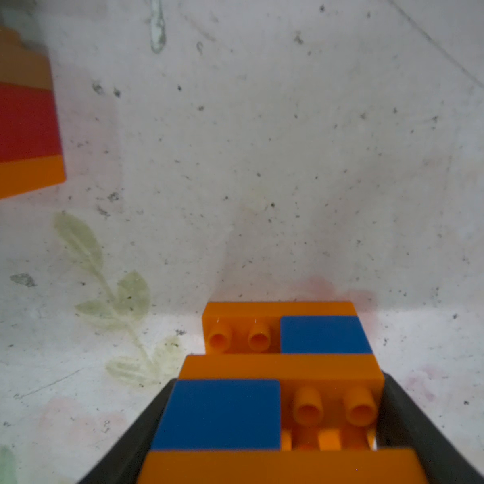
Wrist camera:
Horizontal direction for moving the blue brick seen at <220, 414> to the orange brick seen at <389, 464>? (left/right)
Format: JSON
Answer:
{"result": "right"}
Is the blue brick seen at <220, 414> less than 30 mm wide from edge to edge? Format: JSON
Answer:
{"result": true}
